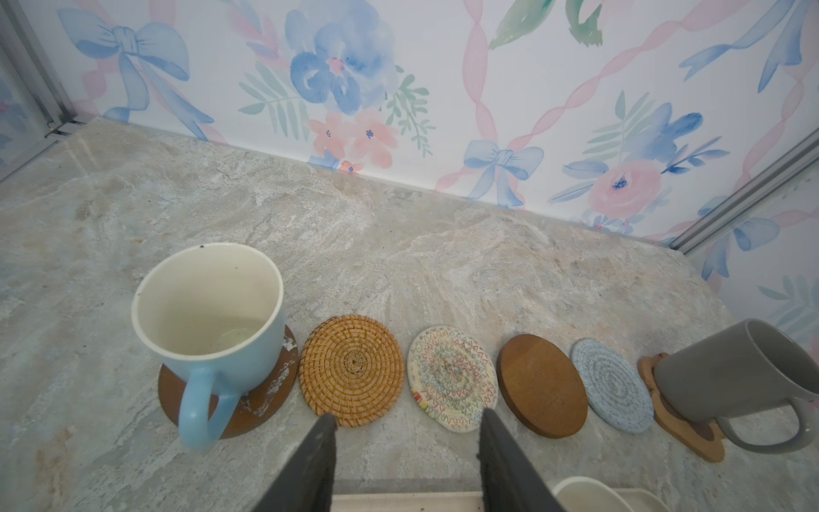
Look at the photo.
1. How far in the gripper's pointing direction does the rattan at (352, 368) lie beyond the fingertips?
154 millimetres
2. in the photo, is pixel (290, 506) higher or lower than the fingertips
lower
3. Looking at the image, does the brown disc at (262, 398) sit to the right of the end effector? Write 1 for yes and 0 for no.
0
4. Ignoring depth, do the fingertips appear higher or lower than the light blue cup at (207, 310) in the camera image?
lower
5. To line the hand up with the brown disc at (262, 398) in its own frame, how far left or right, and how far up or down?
left by 120 millimetres and down by 122 millimetres
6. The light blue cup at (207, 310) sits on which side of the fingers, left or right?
left
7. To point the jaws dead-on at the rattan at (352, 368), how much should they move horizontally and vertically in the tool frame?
left by 48 millimetres and down by 131 millimetres
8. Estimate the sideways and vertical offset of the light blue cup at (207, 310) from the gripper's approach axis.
left by 157 millimetres and down by 50 millimetres
